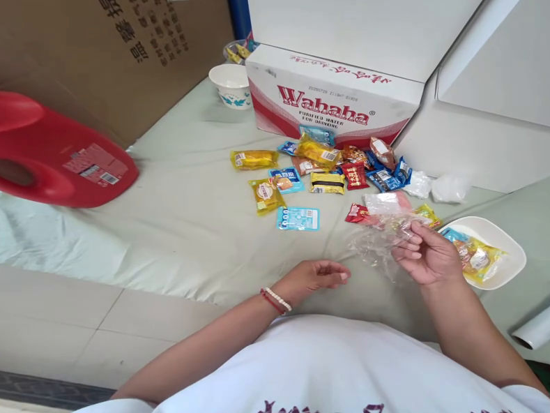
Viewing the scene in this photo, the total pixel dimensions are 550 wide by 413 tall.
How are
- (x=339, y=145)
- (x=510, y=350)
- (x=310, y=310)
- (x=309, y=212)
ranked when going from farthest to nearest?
(x=339, y=145)
(x=309, y=212)
(x=310, y=310)
(x=510, y=350)

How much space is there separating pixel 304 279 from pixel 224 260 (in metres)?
0.18

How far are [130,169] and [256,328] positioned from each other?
0.47 metres

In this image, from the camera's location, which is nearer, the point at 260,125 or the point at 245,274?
the point at 245,274

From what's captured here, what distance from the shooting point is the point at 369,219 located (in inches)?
17.37

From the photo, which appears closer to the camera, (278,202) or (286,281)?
(286,281)

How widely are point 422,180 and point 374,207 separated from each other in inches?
6.61

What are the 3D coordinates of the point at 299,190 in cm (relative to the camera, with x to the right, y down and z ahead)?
(6.0, -4.7, 51.5)

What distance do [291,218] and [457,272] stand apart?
317 millimetres

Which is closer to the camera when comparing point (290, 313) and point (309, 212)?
point (290, 313)

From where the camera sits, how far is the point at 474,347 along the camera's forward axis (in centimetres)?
21.4

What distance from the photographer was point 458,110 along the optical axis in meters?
0.34

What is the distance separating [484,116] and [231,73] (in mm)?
594

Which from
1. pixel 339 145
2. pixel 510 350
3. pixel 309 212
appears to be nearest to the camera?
pixel 510 350

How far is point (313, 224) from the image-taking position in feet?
1.52

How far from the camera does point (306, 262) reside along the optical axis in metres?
0.36

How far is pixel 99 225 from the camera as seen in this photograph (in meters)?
0.50

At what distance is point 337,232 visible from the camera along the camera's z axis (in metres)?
0.44

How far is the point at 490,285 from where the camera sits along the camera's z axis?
1.140 ft

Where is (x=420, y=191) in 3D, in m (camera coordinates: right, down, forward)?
(0.349, -0.050, 0.480)

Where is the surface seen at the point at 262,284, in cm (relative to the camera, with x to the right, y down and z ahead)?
(-2.2, 19.2, 40.7)

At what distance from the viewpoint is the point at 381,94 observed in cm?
40.0

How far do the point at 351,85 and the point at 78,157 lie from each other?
1.575 feet
